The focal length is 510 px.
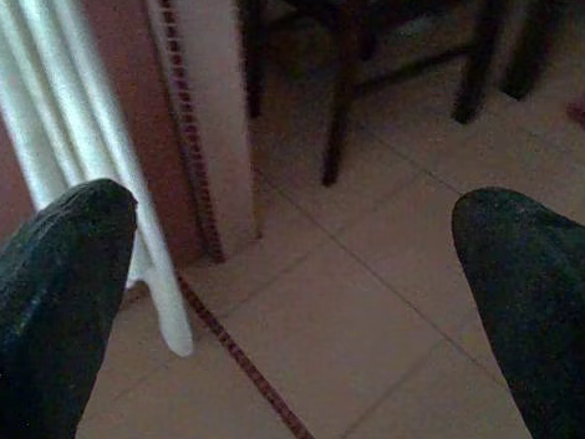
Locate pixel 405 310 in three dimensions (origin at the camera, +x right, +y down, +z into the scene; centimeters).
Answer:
(19.4, 15.6, 89.5)

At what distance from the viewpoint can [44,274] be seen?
6.6cm

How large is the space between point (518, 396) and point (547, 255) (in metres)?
0.03

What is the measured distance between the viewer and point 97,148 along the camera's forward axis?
50.5 centimetres

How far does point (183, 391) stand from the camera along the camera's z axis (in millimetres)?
830

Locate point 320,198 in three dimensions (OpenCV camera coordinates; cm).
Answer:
(5.7, -4.5, 104.6)

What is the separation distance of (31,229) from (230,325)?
2.743 feet

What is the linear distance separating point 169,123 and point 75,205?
0.66m

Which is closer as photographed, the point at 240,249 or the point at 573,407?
the point at 573,407

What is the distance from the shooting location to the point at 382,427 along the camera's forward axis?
79.6 cm

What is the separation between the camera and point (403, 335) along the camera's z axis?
873 millimetres

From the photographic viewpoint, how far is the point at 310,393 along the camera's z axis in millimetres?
825

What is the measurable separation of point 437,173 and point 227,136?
19.83 inches

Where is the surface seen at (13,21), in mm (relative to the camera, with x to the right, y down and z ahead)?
(-235, -166, 402)

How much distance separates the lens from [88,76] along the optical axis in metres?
0.45

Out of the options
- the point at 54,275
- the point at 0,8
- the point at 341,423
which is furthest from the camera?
the point at 341,423

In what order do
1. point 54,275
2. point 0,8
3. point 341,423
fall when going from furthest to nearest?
point 341,423 → point 0,8 → point 54,275

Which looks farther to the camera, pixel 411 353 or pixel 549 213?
pixel 411 353

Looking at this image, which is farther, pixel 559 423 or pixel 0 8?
pixel 0 8

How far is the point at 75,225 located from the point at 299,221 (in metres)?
0.94

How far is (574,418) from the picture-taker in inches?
2.76

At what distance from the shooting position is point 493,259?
88 millimetres
